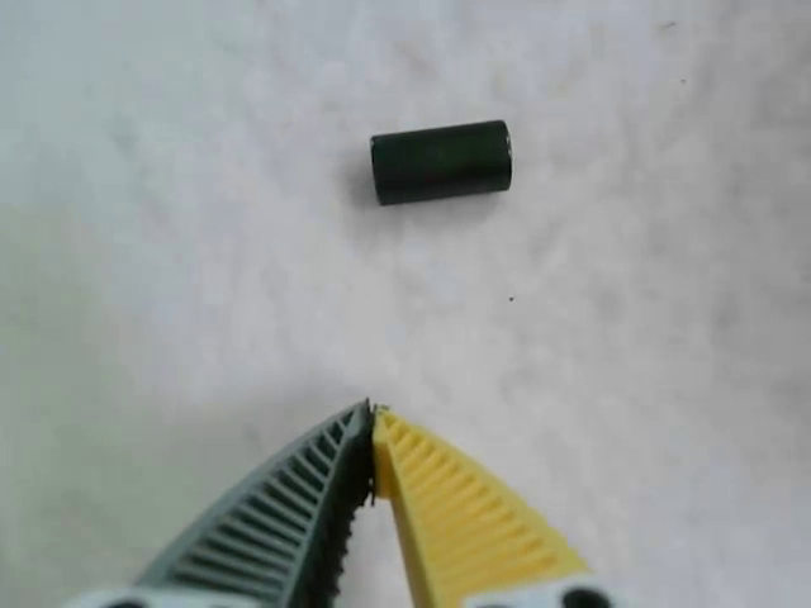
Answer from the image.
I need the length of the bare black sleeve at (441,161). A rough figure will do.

3 centimeters.

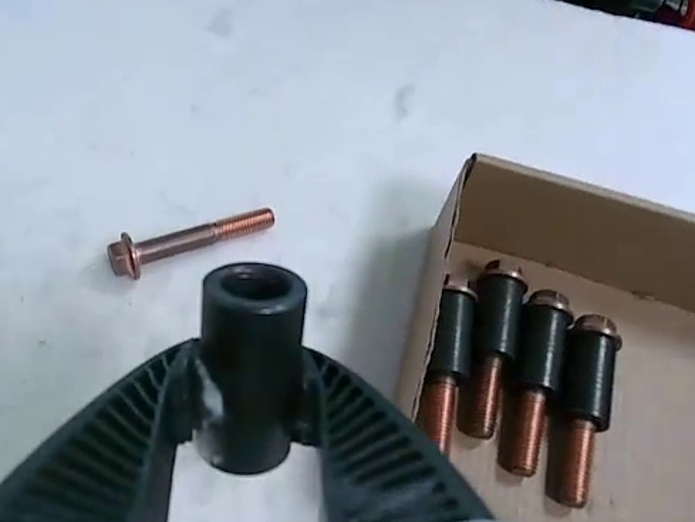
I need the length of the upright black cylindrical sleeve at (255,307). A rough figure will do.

4 centimeters.

